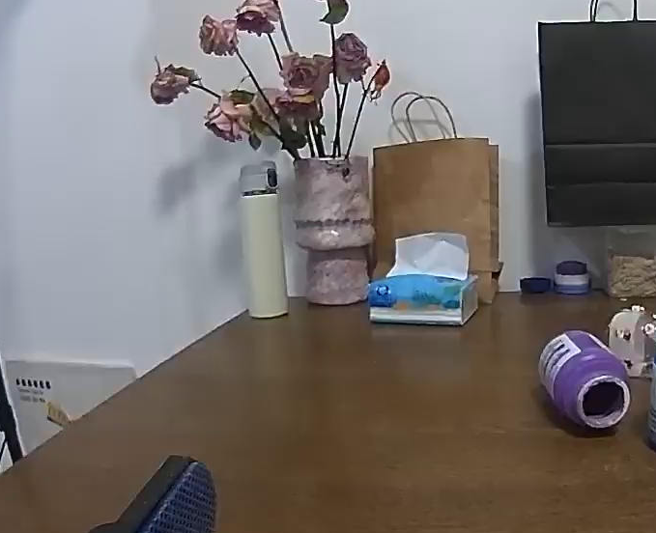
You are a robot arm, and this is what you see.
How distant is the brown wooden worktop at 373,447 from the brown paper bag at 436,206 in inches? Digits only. 22.2
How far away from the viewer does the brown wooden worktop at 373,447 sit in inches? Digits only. 17.5
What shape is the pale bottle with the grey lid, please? Tall and cylindrical
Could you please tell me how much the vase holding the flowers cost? I'm sorry, but the vase's price can't be told from the photo.
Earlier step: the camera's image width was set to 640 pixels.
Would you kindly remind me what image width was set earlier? 640 pixels
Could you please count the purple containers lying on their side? Just one
